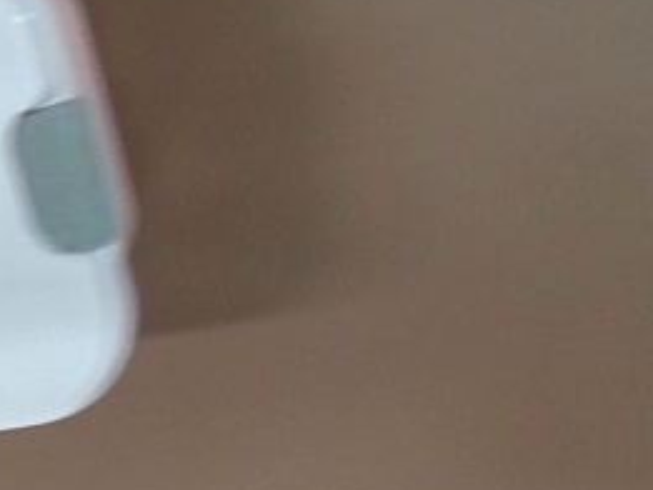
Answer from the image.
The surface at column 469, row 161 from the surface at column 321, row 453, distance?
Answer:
8.3 in.
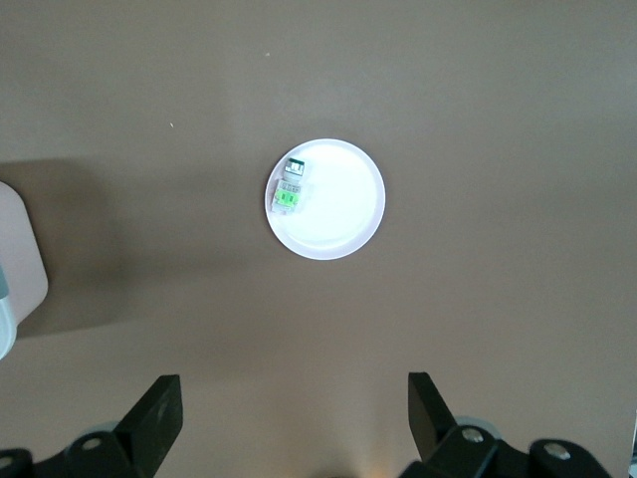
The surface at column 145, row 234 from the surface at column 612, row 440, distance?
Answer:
40.0 in.
